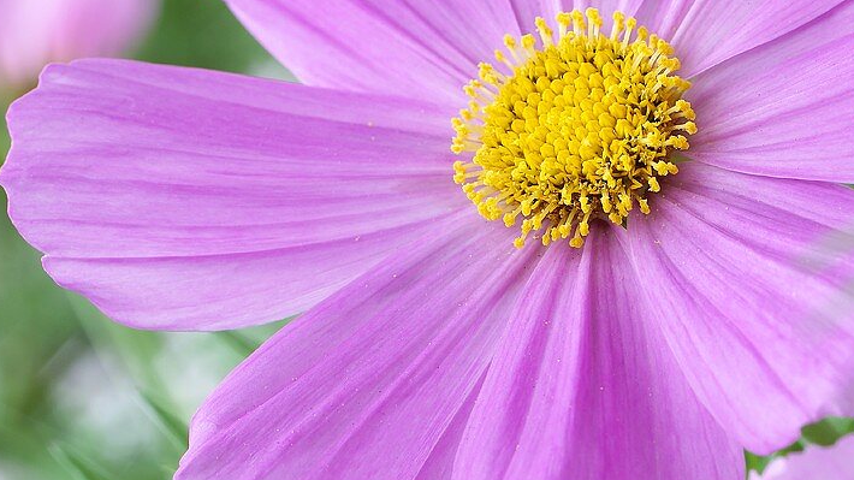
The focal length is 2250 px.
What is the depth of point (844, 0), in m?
0.144
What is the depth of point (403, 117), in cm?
16.5
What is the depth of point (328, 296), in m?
0.152
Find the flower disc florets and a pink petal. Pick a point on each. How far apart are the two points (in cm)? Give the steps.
Flower disc florets: at (574, 128), depth ≈ 16.2 cm
Pink petal: at (214, 189), depth ≈ 15.5 cm
Difference across the image ≈ 2.5 cm
Depth difference = 16.2 - 15.5 = 0.7 cm
Straight-line distance = √(difference across the image² + depth difference²) = √(2.5² + 0.7²) = 2.6 cm
